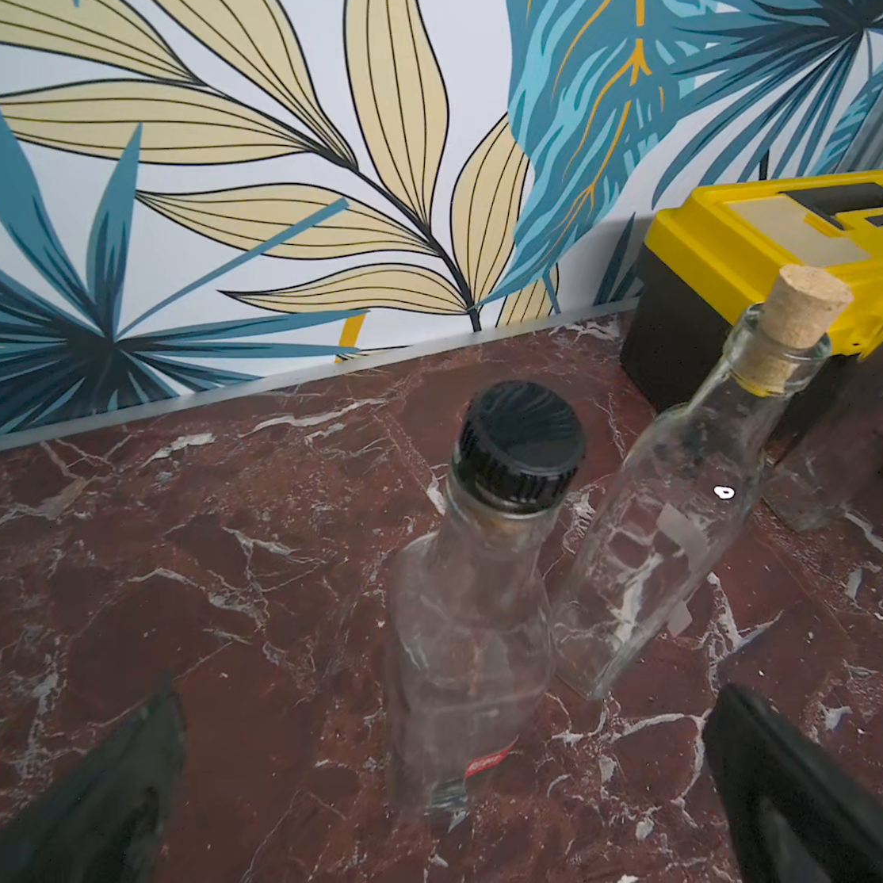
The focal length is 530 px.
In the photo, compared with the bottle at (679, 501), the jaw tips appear lower.
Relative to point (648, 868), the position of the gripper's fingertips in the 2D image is higher.
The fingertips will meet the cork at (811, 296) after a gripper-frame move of 11 cm right, 4 cm up and 10 cm forward.
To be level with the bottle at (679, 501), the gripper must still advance 12 cm.
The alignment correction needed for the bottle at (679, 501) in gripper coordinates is 10 cm right and 5 cm down.
